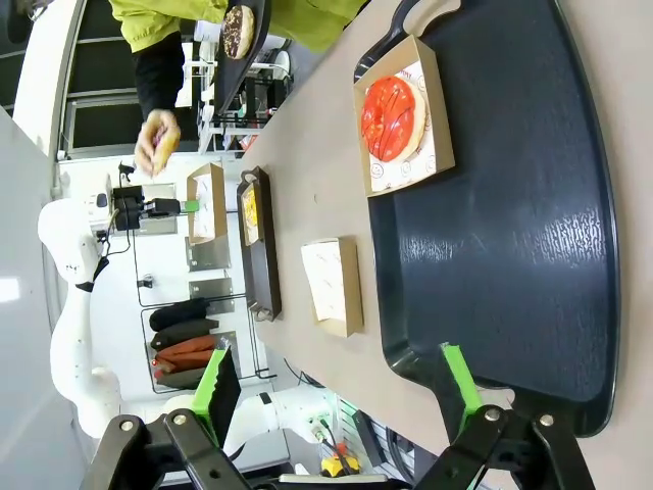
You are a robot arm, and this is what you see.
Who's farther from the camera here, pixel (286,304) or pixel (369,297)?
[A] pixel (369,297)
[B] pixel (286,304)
[B] pixel (286,304)
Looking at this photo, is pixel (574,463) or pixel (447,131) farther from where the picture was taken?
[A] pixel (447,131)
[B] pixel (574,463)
[A] pixel (447,131)
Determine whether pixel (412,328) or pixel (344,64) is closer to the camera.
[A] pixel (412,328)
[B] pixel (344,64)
[A] pixel (412,328)
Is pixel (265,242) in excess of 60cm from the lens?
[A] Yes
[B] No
[A] Yes
